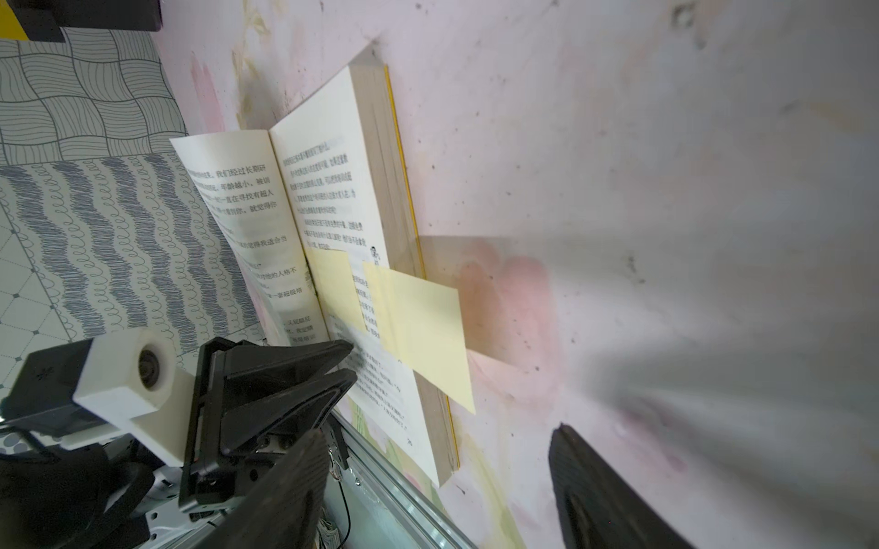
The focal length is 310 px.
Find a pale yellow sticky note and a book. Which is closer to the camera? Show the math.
Pale yellow sticky note: pixel (416, 307), depth ≈ 13.5 cm
Book: pixel (303, 185), depth ≈ 19.7 cm
Compare the depths: 13.5 < 19.7
Closer: pale yellow sticky note
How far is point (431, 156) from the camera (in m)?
0.127
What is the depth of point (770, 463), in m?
0.074
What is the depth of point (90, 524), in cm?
20.0
